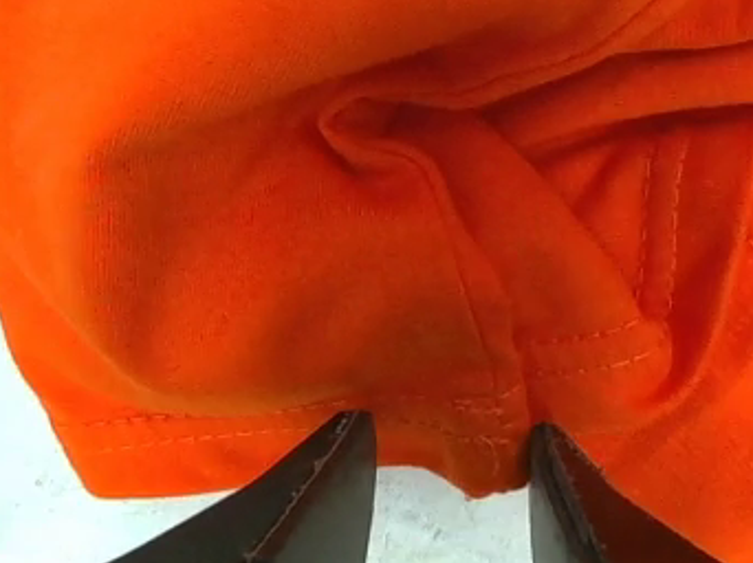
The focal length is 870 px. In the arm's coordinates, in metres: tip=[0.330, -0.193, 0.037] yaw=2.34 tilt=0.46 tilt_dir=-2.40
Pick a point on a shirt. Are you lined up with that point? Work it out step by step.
Shirt: pixel (441, 67)
Going straight down, the gripper lands at: (448, 439)
Error right in the image ~ 0.000 m
Error up in the image ~ 0.063 m
Image right, in the arm's axes = (cos(yaw), sin(yaw)) = (cos(2.34), sin(2.34)) = (-0.696, 0.718)
Image up, in the arm's axes = (-sin(yaw), cos(yaw)) = (-0.718, -0.696)
Move = error right * image right + error up * image up = 0.000 * (-0.696, 0.718) + 0.063 * (-0.718, -0.696) = (-0.045, -0.044) m
Goal = tip + move = (0.330, -0.193) + (-0.045, -0.044) = (0.285, -0.237) m
Distance to move = sqrt((-0.045)**2 + (-0.044)**2) = 0.063 m
Lined up (within 0.02 m)? 0.063 >= 0.02, so no
